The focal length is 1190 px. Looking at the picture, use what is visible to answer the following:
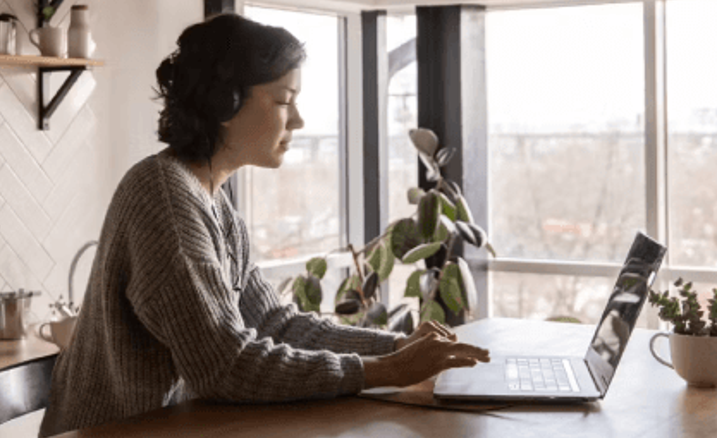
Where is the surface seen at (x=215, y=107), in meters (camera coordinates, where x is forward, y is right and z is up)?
(2.10, -0.25, 0.20)

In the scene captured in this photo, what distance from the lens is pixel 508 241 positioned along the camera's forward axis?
15.0 ft

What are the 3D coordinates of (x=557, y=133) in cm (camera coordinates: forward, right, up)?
(442, 74, 32)

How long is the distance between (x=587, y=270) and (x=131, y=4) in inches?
73.6

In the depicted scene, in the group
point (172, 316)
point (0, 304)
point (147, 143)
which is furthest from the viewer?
point (147, 143)

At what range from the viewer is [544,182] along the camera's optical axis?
4457 mm

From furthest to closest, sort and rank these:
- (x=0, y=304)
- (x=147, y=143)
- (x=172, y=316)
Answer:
(x=147, y=143), (x=0, y=304), (x=172, y=316)

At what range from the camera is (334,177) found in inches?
184

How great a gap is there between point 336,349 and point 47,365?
51 centimetres

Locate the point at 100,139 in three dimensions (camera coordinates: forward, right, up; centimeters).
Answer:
(374, -81, 25)

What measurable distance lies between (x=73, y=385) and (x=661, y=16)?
2921 mm

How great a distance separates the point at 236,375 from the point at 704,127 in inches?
110

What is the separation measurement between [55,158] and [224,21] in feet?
5.27

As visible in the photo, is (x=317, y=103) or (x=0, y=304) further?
(x=317, y=103)

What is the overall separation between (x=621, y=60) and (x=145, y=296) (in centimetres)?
287

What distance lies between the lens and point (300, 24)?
176 inches

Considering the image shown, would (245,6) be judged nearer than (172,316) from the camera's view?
No

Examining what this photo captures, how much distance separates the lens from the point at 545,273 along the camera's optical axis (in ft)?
14.6

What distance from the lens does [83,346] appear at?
1969 mm

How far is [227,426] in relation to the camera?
172 centimetres

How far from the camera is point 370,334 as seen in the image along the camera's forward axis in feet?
7.08

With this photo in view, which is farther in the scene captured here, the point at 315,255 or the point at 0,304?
the point at 315,255

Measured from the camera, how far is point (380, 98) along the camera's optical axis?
4.69m
